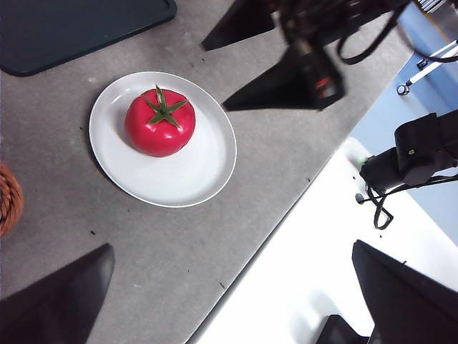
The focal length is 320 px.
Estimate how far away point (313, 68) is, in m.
0.250
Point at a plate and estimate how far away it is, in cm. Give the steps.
Pixel: (182, 179)
Opposite edges: (108, 85), (216, 193)
Span in the image = sqrt((216 - 108)**2 + (193 - 85)**2) = 153 px
Actual span ~ 18.8 cm
Distance from the camera = focal length * actual span / span in the image = 320 * 18.8 / 153 = 39.3 cm
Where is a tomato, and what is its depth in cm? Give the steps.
Pixel: (159, 123)
Opposite edges: (135, 147), (184, 97)
Span in the image = sqrt((184 - 135)**2 + (147 - 97)**2) = 70 px
Actual span ~ 8.1 cm
Distance from the camera = focal length * actual span / span in the image = 320 * 8.1 / 70 = 37.0 cm
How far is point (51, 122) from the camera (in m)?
0.367
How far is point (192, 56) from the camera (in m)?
0.498
